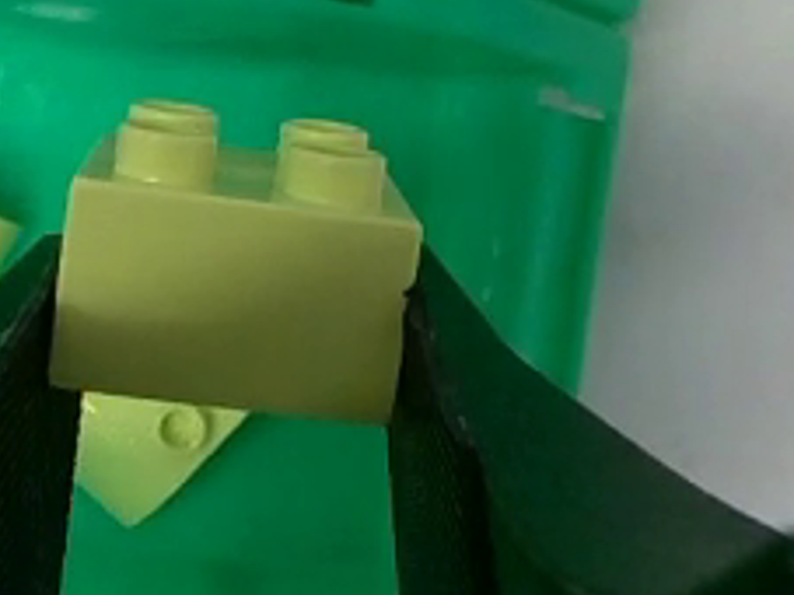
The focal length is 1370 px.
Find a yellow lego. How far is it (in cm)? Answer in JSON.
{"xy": [239, 281], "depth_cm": 12.5}
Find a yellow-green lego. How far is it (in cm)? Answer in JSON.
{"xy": [145, 449], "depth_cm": 24.6}
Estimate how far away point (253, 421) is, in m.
0.263
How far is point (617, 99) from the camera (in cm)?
23.8
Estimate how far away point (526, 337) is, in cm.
22.8
